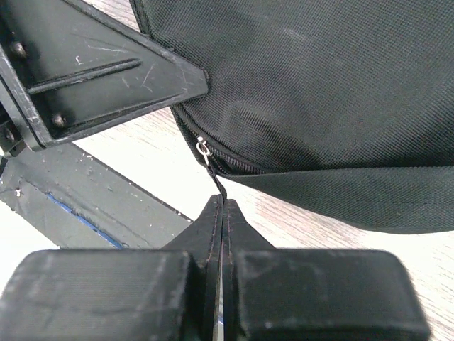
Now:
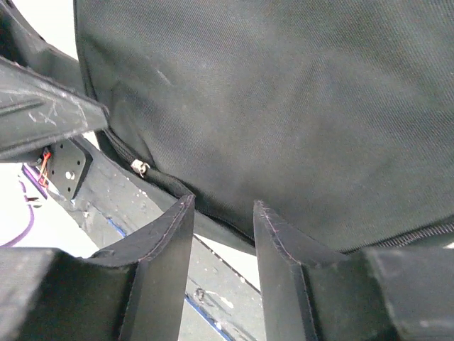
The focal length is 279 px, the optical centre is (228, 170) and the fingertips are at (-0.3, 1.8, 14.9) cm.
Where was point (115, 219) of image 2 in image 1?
[57, 194]
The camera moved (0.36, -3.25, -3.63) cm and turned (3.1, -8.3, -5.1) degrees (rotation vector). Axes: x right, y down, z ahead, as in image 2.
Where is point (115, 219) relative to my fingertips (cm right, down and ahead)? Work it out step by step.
Match in image 1: (57, 194)
Lens distortion: small
Corrected for the turn = (57, 194) rotated by (-3.1, 8.3, 5.1) degrees = (106, 194)
Shift in y = 194 − 219 = -25 px
Pixels from centre = 194 − 170 = 24 px
Depth = (focal length × move down − pixels from centre × move ahead) / shift = (279 × (-3.25) − 24 × (-3.63)) / (-25) = (-906.75 − (-87.12)) / (-25) = -819.63 / (-25) = 32.8 cm
Right of the camera = (x − centre x) × depth / focal length = (115 − 228) × 32.8 / 279 = -13.3 cm
Down from the camera = (y − centre y) × depth / focal length = (219 − 170) × 32.8 / 279 = 5.8 cm
Offset = (right, down, depth) − fingertips = (-13.3, 5.8, 32.8) − (-0.3, 1.8, 14.9) = (-13.0, 4.0, 17.9) cm
Is that point where the fingertips would close? no
